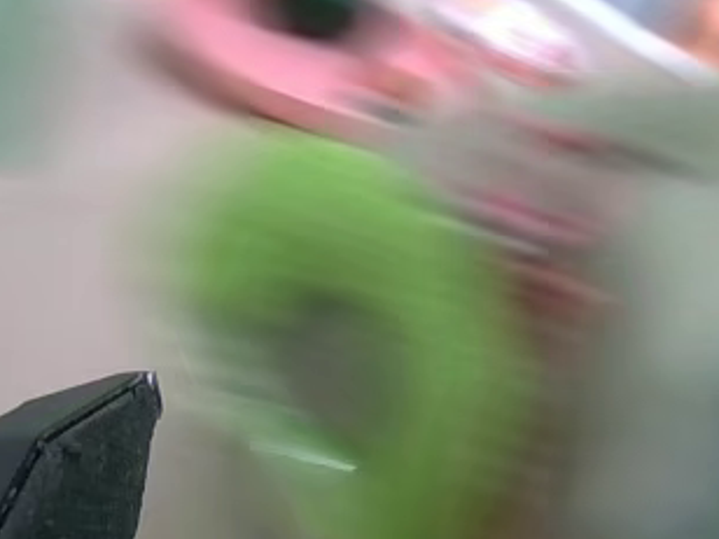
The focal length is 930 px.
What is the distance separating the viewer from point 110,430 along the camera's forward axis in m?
0.090

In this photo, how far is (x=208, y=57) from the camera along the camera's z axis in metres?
0.500

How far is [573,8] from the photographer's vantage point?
864 mm

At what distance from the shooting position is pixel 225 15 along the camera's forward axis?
1.755 ft

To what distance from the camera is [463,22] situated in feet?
2.207

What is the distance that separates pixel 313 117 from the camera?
1.600 ft

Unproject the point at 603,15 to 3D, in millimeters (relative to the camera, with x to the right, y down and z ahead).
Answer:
(229, -237, 873)

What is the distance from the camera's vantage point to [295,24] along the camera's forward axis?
53.1cm

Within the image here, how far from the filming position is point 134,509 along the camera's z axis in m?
0.098

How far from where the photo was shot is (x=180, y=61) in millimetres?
543
